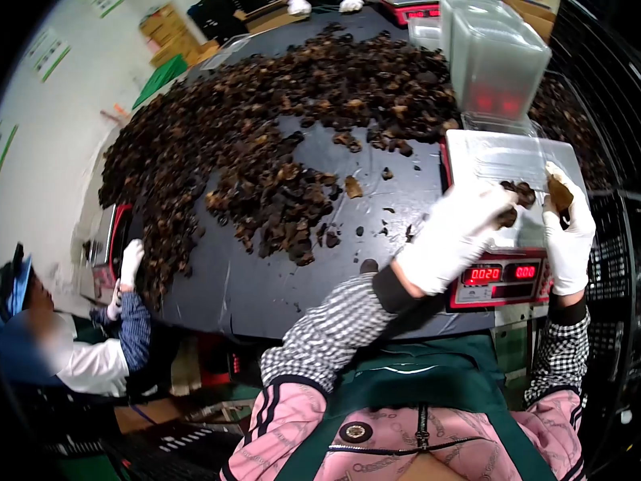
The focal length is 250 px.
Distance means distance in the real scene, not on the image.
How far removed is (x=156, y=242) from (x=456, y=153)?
0.752 metres

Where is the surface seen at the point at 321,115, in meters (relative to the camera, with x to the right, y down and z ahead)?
(-0.006, -0.303, 0.547)

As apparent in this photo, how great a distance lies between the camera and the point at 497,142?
1.072 ft

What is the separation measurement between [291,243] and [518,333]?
3.555 feet

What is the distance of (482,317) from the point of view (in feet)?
1.191

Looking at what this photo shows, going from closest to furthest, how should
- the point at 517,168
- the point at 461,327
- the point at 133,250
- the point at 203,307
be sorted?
the point at 517,168
the point at 461,327
the point at 203,307
the point at 133,250

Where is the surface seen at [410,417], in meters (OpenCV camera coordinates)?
(0.086, 0.185, 0.193)

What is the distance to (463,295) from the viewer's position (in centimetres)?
34.6

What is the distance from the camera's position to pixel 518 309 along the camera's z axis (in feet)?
1.101

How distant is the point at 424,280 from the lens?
9.34 inches

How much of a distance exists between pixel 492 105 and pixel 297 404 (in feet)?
2.273

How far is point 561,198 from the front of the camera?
0.161 m

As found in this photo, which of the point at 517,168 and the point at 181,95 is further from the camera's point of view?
the point at 181,95

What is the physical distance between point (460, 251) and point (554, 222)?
0.422 feet

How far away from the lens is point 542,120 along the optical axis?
0.442m

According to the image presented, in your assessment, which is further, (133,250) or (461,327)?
(133,250)

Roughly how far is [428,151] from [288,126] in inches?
14.25

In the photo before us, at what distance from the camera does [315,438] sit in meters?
0.192

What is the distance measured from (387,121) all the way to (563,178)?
15.64 inches

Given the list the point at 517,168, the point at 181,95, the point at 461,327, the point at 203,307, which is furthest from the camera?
the point at 181,95

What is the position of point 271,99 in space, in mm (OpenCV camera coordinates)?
(-153, -400, 614)

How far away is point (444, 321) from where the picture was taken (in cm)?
38.6

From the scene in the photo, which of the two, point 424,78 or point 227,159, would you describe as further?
point 227,159
